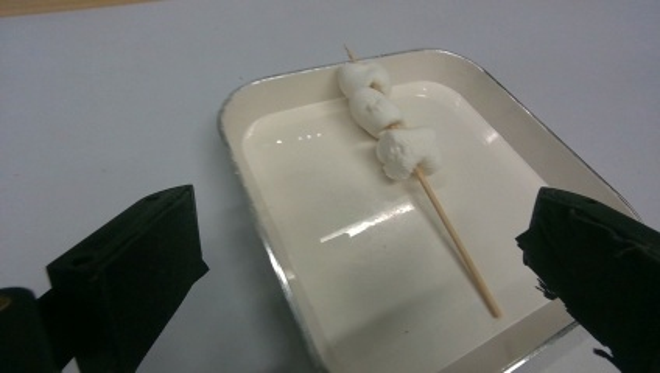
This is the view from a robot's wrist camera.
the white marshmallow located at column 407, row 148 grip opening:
0.028 metres
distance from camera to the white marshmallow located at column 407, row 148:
0.153 metres
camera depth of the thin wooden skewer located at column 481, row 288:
0.134 metres
